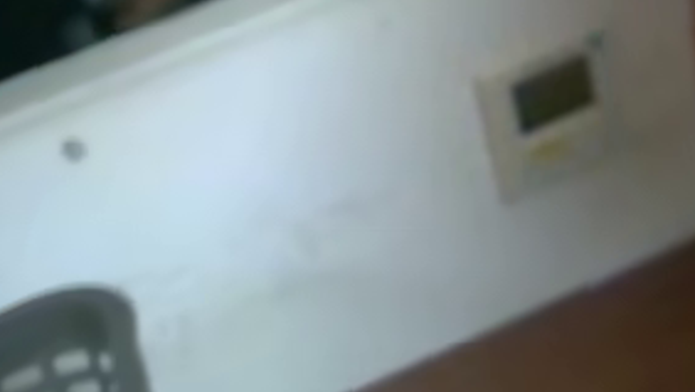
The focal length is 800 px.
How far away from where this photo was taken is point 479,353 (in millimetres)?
792

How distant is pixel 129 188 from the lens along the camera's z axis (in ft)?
2.137

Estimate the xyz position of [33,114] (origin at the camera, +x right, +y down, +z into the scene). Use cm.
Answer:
(-24.7, -6.4, 60.5)

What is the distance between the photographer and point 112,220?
2.153 ft

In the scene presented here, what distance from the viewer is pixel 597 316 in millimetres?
796

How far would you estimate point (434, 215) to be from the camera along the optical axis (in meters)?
0.755

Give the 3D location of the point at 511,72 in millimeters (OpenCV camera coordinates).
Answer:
(145, -111, 728)

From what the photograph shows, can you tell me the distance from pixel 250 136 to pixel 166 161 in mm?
73

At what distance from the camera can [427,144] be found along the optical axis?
0.727 meters

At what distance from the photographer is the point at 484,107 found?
0.732 meters

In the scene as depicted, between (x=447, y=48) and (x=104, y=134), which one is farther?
(x=447, y=48)

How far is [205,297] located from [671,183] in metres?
0.478

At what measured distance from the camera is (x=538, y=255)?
0.812 meters

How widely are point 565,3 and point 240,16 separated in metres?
0.294

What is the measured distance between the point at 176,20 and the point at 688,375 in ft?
1.704

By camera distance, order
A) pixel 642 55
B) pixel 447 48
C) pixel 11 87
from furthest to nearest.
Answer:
pixel 642 55
pixel 447 48
pixel 11 87

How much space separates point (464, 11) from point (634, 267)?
13.13 inches

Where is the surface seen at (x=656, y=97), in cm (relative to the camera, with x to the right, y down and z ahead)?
(29.4, -9.6, 79.4)

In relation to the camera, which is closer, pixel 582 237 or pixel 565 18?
pixel 565 18

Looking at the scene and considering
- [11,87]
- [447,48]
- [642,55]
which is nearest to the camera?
[11,87]

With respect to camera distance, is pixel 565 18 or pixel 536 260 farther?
pixel 536 260

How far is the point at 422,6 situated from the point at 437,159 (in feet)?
0.459

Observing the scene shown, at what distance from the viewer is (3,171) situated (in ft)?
2.013
